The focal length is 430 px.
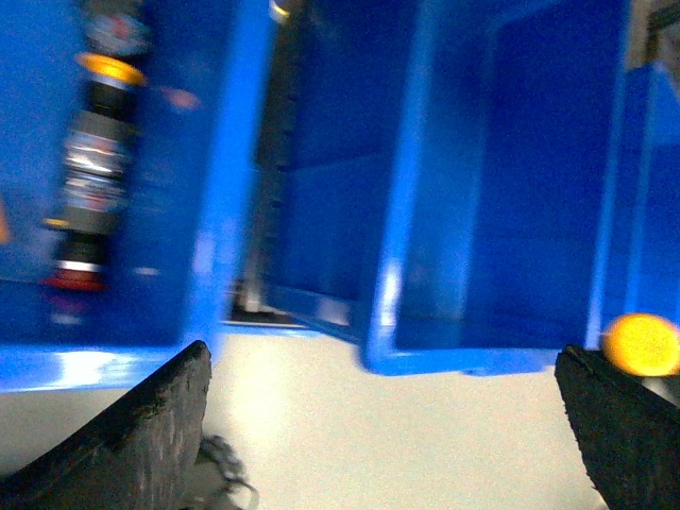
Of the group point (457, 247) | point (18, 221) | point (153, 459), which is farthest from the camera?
point (457, 247)

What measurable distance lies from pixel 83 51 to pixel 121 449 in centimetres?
31.7

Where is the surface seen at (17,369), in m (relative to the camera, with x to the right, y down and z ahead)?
(-0.118, 0.040, 0.154)

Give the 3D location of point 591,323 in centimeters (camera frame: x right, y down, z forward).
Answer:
(28.7, 7.1, 47.9)

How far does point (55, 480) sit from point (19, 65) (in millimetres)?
305

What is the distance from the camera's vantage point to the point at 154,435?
7.1 cm

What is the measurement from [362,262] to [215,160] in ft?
0.390

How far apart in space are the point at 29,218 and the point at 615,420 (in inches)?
12.58

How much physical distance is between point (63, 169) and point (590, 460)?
12.69 inches

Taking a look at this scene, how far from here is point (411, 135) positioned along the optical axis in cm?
25.9

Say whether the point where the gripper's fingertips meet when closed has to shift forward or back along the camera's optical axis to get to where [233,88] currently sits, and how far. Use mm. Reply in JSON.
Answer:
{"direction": "forward", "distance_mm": 95}

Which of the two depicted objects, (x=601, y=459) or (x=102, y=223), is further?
(x=102, y=223)

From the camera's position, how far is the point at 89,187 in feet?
0.905

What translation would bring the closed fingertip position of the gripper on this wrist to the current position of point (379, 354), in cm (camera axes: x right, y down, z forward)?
(1.6, 3.6, 15.8)

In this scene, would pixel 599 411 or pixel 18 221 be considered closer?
pixel 599 411

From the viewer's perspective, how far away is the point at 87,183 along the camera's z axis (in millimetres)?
275

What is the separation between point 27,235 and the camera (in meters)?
0.267

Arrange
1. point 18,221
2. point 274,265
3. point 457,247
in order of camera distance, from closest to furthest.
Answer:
point 18,221 → point 274,265 → point 457,247

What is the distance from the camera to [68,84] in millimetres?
282

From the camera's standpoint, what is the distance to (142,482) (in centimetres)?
6.9

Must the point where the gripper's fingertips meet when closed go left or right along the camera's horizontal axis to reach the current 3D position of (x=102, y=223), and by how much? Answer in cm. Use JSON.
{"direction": "left", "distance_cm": 16.8}

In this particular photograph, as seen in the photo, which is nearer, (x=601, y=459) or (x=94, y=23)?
(x=601, y=459)

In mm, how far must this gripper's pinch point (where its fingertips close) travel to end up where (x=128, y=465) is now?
57

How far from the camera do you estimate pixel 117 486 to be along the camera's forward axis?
0.062m

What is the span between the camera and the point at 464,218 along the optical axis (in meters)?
0.597

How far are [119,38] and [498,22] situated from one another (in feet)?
1.727

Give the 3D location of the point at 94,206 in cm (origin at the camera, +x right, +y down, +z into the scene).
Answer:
(-16.2, -3.6, 27.8)
